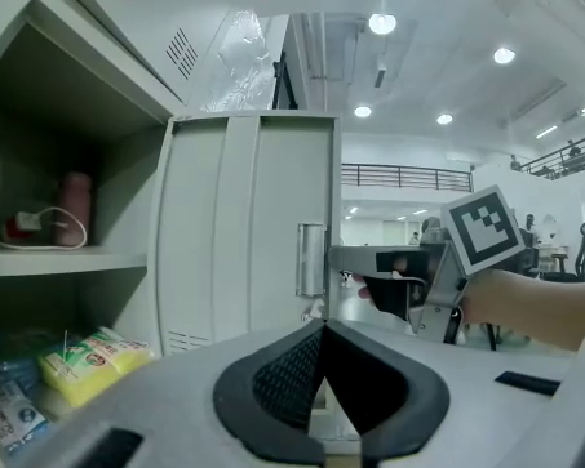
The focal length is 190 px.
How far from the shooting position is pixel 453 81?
106.99 inches

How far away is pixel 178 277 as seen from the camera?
26.2 cm

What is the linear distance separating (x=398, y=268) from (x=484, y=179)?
23.746 ft

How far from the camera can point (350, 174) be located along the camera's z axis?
5.284 m

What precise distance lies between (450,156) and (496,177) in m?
1.692

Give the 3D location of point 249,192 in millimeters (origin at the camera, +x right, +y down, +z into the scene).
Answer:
(-53, -50, 237)

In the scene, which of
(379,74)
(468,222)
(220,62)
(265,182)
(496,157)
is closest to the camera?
(468,222)

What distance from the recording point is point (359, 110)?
4480 mm

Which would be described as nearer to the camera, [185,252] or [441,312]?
[441,312]

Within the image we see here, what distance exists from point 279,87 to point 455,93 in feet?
13.637

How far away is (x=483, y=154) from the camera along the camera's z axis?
164.40 inches

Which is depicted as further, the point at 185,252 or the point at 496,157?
the point at 496,157

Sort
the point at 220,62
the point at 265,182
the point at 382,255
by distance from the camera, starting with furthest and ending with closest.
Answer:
1. the point at 220,62
2. the point at 265,182
3. the point at 382,255

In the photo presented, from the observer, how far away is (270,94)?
748mm

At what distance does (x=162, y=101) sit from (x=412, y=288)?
398 mm

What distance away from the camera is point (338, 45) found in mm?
2798

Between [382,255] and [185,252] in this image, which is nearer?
[382,255]

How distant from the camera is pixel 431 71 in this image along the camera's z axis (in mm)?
2725

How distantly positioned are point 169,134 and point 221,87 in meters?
0.204

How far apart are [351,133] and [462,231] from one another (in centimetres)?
622.4

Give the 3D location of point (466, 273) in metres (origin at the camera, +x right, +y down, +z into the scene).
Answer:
(0.132, 0.033, 0.113)

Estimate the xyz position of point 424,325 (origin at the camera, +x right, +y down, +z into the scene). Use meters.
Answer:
(0.119, 0.088, 0.147)

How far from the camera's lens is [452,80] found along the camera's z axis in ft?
8.869
